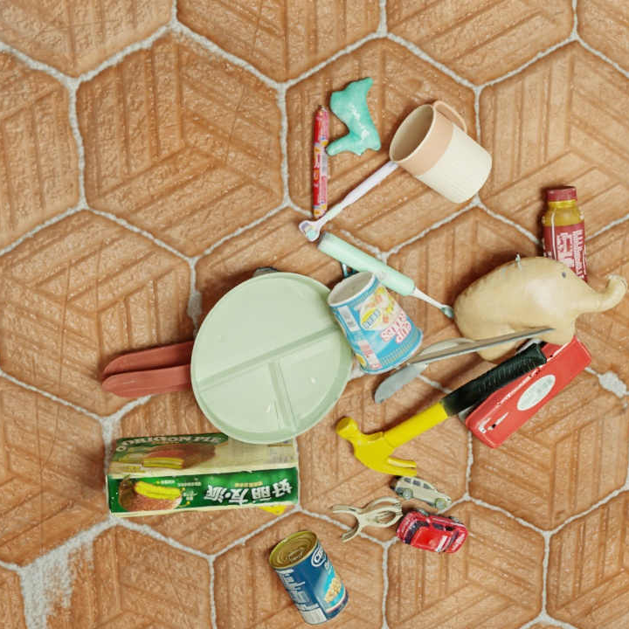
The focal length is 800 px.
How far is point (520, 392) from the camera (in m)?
1.114
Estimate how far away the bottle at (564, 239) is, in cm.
109.4
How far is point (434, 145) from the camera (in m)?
0.979
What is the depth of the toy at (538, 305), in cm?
106.0
